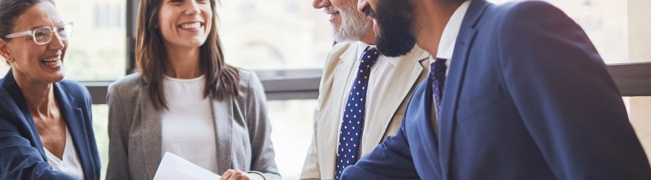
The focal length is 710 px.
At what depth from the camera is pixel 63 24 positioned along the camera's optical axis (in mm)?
2292

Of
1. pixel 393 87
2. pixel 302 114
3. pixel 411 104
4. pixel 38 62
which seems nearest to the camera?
pixel 411 104

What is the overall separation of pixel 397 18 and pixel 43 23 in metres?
1.36

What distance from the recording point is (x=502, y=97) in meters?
1.10

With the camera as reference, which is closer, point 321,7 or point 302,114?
point 321,7

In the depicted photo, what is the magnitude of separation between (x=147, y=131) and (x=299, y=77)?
1.02 m

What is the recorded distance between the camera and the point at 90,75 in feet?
10.5

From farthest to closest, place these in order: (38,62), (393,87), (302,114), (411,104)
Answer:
(302,114) → (38,62) → (393,87) → (411,104)

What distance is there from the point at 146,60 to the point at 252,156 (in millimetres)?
494

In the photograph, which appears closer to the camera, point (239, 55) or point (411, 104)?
point (411, 104)

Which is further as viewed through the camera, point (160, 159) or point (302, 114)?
point (302, 114)

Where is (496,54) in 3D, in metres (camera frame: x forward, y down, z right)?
(1.09, -0.05, 0.26)

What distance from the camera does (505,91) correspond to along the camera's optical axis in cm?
109

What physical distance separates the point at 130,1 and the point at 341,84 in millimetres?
1476

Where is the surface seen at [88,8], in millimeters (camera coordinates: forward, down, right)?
(3210, -376, -1098)

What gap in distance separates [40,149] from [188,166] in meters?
0.48

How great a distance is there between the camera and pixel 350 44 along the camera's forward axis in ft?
7.14

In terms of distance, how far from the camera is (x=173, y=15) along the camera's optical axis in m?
2.34

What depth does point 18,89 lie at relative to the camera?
7.20ft

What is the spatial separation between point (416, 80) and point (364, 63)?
19 cm

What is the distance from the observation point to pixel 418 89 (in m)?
1.56

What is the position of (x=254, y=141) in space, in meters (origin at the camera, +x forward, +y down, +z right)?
(2.43, 0.18, -0.25)

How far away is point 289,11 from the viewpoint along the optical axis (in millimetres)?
3233
